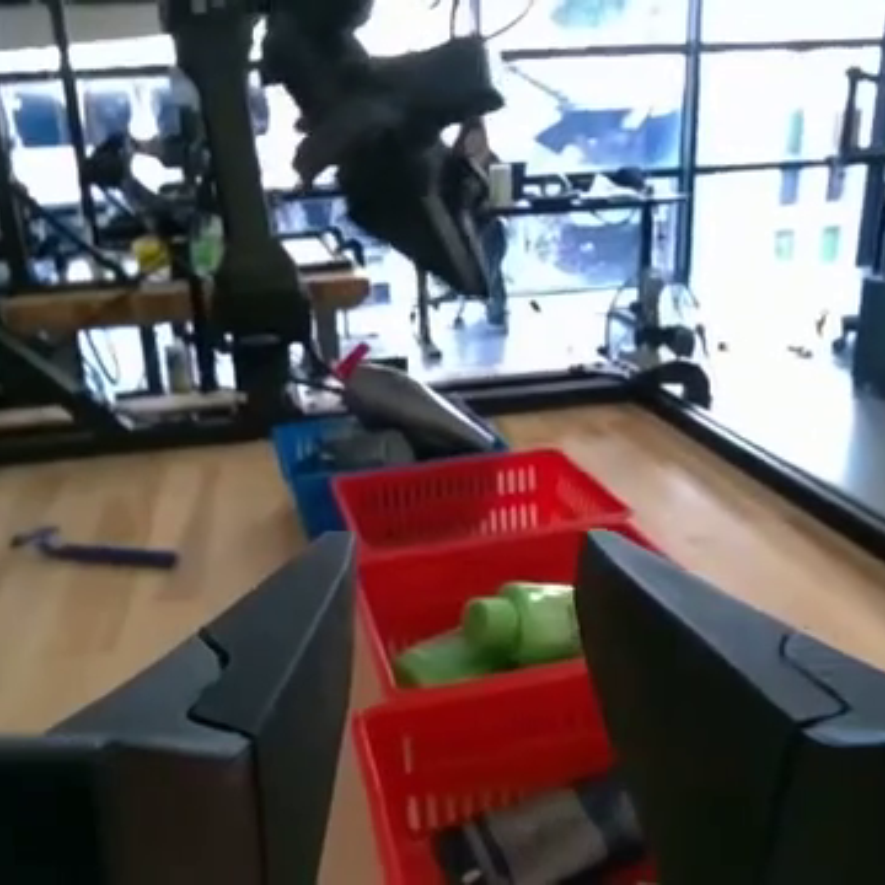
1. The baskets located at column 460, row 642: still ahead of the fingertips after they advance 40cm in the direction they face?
No.
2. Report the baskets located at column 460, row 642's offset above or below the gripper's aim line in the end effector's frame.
Down 16.0cm.
